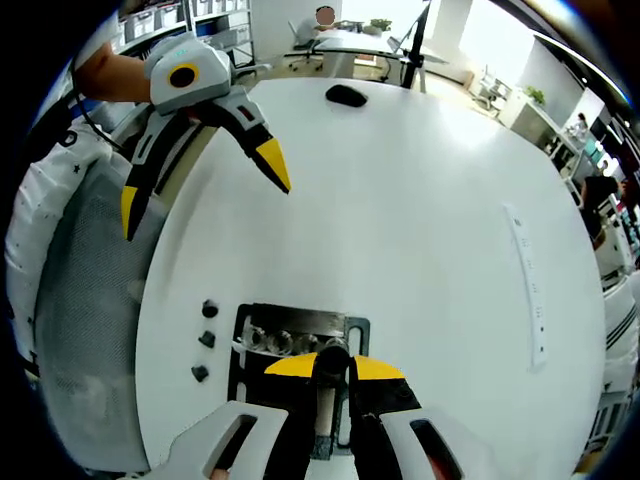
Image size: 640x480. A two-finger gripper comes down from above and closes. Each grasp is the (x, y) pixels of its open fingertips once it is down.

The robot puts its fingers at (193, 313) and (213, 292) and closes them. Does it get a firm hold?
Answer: No

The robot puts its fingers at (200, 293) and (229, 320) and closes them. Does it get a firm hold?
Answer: Yes

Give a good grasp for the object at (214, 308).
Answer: [[200, 321], [222, 297]]

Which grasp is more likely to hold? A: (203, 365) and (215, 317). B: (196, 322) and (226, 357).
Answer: B

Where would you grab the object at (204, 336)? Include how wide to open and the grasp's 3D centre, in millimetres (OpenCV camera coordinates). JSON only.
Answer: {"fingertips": [[201, 331], [219, 350]], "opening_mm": 30, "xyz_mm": [-130, 91, 191]}

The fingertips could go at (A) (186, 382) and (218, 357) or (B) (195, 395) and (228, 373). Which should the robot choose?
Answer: A

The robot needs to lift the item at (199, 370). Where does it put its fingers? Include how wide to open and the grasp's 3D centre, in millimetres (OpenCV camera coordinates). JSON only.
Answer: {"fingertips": [[192, 379], [213, 364]], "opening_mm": 37, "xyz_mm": [-139, 126, 176]}

